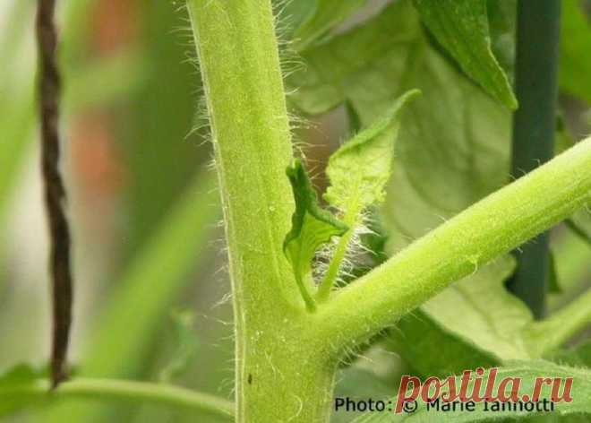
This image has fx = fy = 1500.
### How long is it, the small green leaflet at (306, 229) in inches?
I make the small green leaflet at (306, 229) about 0.9 inches.

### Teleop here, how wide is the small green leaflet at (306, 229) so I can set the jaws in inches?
Around 0.4 inches, I'd say.

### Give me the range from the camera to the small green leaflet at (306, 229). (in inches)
The camera is 8.8 inches from the small green leaflet at (306, 229).

